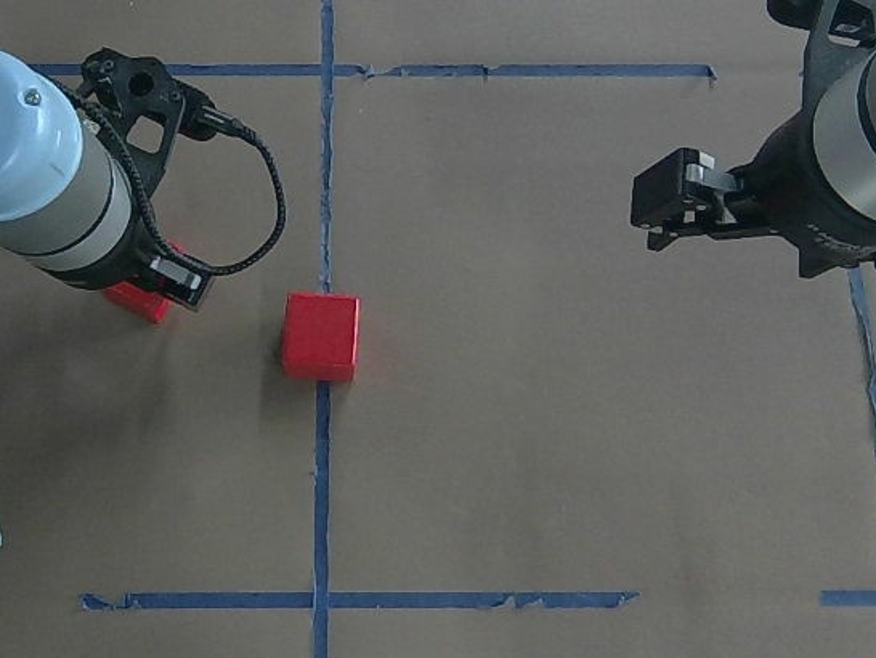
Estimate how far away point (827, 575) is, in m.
0.762
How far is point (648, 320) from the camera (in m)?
0.826
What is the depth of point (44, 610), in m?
0.755
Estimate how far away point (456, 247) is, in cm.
84.8
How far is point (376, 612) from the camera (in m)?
0.757
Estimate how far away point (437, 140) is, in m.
0.880
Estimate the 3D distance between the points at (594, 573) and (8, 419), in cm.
42.1
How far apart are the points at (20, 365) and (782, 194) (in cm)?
54.2
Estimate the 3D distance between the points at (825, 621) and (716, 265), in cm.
25.5
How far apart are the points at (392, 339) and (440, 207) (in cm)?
10.9
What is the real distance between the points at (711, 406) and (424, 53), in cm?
34.7
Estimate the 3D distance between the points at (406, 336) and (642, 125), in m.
0.255
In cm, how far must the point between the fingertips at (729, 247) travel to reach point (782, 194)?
14.4
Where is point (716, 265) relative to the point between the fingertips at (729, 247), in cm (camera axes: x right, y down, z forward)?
5.0, 2.0, 17.9
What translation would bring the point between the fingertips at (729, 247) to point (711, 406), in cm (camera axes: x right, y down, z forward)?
3.5, 11.9, 14.1
